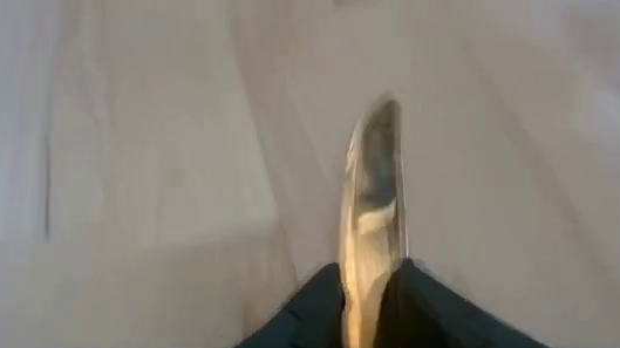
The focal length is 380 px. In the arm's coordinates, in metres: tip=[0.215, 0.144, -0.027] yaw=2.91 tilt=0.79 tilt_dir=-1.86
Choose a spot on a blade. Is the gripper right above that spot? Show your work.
Blade: pixel (373, 230)
Where the gripper would land: (369, 274)
Error right in the picture: about 0.001 m
Error up in the picture: about 0.012 m
Picture right, in the arm's axes = (cos(yaw), sin(yaw)) = (cos(2.91), sin(2.91)) = (-0.973, 0.230)
Picture up, in the arm's axes = (-sin(yaw), cos(yaw)) = (-0.230, -0.973)
Move = error right * picture right + error up * picture up = 0.001 * (-0.973, 0.230) + 0.012 * (-0.230, -0.973) = (-0.004, -0.011) m
New position = tip + move = (0.215, 0.144) + (-0.004, -0.011) = (0.211, 0.133) m
Length of the move = sqrt((-0.004)^2 + (-0.011)^2) = 0.012 m
Lined up (within 0.02 m)? 0.012 < 0.02, so yes
